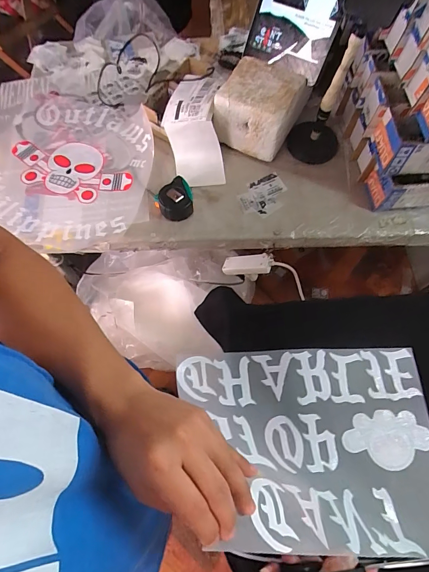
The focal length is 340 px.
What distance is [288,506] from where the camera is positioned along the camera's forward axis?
12.50 inches

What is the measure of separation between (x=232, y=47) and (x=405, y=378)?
2.930 feet

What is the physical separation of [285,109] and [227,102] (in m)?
0.113

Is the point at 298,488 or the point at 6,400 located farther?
the point at 298,488

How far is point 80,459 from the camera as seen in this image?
0.252m

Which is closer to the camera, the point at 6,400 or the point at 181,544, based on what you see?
the point at 6,400

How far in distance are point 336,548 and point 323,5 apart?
0.856 meters

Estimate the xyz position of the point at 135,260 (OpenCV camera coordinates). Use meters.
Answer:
(-0.222, -0.072, 0.945)

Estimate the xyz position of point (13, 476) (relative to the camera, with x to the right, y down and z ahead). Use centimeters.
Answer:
(-11.9, 11.3, 19.8)

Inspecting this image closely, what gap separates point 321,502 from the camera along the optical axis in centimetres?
34.4

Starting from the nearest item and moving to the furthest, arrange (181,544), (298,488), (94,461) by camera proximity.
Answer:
(94,461)
(298,488)
(181,544)

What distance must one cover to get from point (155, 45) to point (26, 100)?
35.2cm

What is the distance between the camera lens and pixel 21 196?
686mm

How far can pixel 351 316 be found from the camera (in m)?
0.454

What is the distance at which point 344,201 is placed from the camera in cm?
68.3

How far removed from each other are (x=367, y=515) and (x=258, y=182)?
1.925 ft

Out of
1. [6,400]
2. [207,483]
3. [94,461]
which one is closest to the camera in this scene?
[6,400]

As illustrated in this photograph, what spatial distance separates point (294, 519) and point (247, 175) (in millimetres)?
605

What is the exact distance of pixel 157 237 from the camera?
25.62 inches

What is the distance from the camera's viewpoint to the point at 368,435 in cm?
39.8

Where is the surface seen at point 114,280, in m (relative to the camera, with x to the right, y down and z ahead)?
(-0.305, -0.017, 1.022)

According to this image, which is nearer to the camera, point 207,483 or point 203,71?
point 207,483

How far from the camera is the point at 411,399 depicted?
41.4cm
